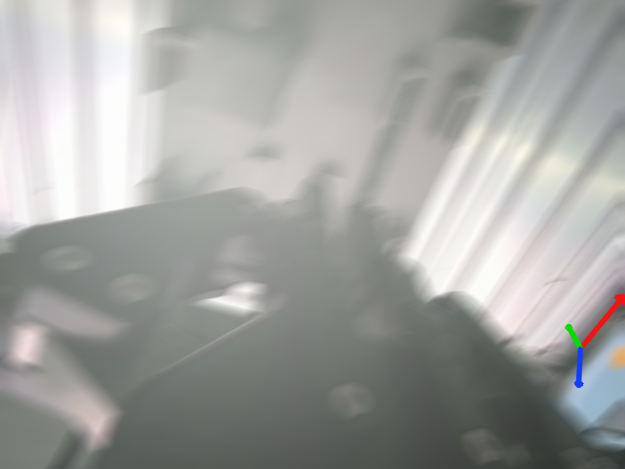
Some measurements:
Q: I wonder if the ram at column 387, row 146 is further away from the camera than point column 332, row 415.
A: Yes.
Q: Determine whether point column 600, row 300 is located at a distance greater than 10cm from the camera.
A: Yes.
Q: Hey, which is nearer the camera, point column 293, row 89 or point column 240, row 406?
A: point column 240, row 406
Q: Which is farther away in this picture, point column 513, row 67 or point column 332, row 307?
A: point column 513, row 67
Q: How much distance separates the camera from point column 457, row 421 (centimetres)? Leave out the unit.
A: 6.6
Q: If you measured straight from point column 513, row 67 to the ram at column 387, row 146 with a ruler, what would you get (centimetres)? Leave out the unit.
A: 9.3
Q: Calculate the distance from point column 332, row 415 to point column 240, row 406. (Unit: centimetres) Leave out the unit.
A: 1.5
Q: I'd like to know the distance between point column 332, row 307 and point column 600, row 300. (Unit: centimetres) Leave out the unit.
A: 36.3
